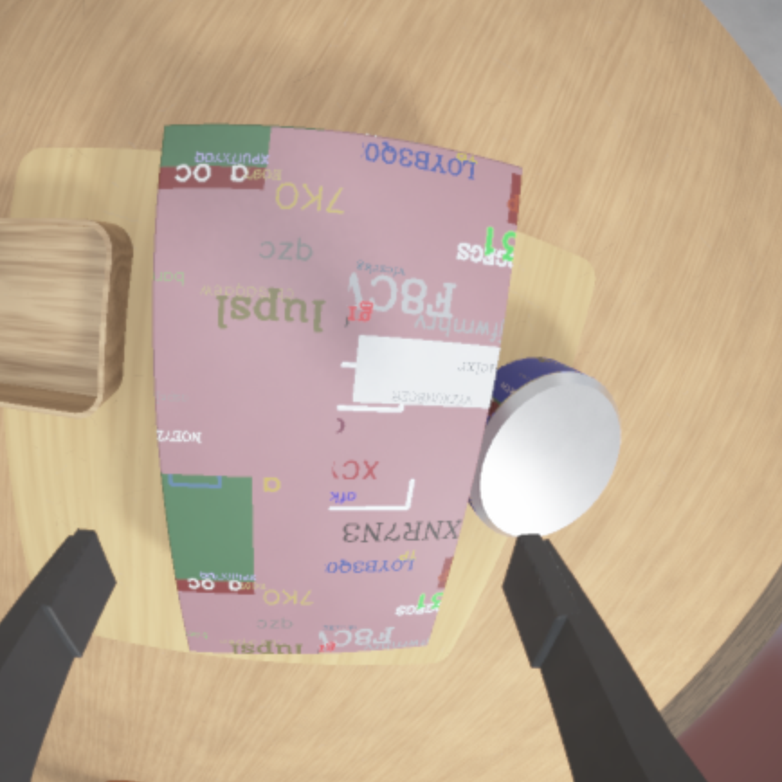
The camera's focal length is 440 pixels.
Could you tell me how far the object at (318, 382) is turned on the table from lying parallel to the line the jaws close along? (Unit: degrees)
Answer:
85°
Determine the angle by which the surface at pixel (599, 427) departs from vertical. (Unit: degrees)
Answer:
90°
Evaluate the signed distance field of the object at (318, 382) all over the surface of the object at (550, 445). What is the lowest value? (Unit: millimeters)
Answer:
10mm
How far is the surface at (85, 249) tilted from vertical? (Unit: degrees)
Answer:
90°
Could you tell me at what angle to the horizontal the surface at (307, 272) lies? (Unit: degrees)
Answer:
0°
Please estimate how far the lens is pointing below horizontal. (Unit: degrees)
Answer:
68°
